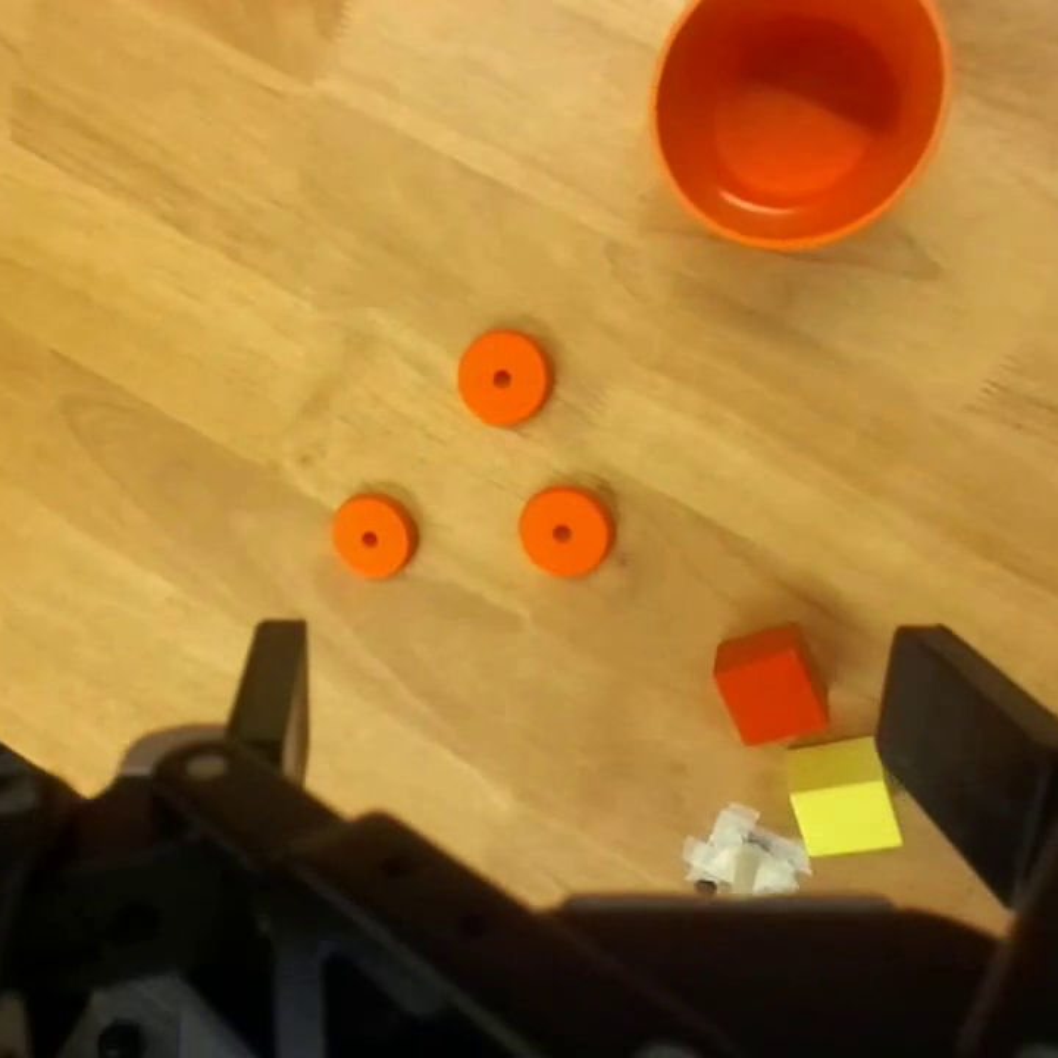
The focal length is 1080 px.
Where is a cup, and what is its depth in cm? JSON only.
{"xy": [803, 83], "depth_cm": 35.3}
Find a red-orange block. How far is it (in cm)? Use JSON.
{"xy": [763, 678], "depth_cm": 39.9}
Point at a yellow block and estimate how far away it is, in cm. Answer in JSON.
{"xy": [841, 813], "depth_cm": 40.5}
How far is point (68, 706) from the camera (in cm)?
55.9
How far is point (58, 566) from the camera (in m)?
0.54
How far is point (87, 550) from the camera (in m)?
0.53
